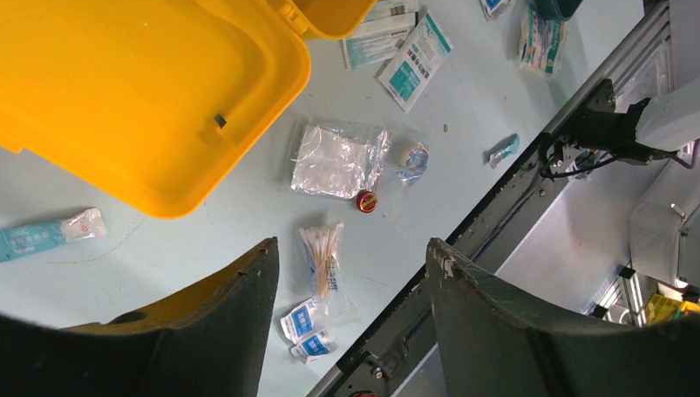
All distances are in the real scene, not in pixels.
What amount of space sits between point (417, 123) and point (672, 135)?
32.1cm

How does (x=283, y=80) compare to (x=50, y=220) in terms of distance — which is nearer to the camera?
(x=283, y=80)

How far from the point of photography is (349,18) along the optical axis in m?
0.264

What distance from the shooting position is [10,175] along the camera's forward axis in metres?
0.282

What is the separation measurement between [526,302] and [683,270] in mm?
1005

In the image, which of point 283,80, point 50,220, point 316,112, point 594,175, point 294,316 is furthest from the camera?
point 594,175

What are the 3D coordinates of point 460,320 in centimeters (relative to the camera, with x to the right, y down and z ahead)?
(2.9, 3.2, 9.9)

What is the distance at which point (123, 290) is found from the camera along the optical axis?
342 mm

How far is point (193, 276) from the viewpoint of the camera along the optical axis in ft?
1.216

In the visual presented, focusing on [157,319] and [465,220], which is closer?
[157,319]

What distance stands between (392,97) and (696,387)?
42.3 centimetres

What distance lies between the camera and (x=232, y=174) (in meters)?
0.364

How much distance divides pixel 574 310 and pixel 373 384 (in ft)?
1.739

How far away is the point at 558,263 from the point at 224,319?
2.536 ft

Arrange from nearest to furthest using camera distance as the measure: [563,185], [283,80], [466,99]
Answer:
[283,80]
[466,99]
[563,185]

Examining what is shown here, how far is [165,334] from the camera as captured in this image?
60mm

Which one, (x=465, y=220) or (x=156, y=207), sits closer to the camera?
(x=156, y=207)

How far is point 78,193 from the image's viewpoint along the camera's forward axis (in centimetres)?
30.6

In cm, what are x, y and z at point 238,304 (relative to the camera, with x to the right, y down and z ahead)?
(-2.8, 2.7, 9.6)

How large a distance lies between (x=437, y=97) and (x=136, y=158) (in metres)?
0.345

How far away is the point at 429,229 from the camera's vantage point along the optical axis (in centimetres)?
52.0

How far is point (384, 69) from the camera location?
0.417 metres

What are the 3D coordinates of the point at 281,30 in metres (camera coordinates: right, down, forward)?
(-0.044, -0.107, 0.240)
